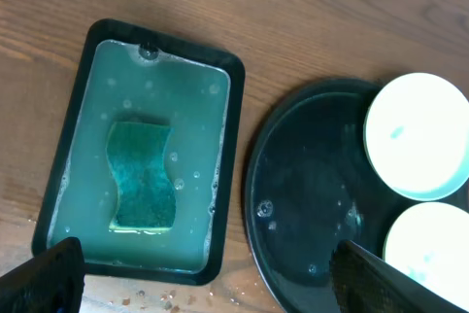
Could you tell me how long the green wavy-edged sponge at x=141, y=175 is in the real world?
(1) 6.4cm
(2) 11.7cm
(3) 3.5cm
2
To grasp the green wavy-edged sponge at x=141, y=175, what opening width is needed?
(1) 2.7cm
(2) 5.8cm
2
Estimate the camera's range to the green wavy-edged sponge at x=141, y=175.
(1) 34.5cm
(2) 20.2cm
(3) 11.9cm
1
